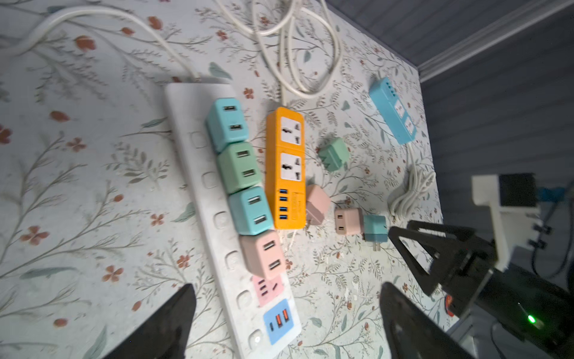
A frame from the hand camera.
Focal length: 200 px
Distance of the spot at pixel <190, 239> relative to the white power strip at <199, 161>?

3.2 inches

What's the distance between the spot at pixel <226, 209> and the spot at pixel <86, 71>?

7.2 inches

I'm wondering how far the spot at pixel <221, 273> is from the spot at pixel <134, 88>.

8.1 inches

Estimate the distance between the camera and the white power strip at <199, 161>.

8.3 inches

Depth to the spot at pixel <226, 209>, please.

8.6 inches

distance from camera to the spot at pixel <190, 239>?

8.8 inches

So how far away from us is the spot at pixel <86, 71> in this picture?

7.7 inches

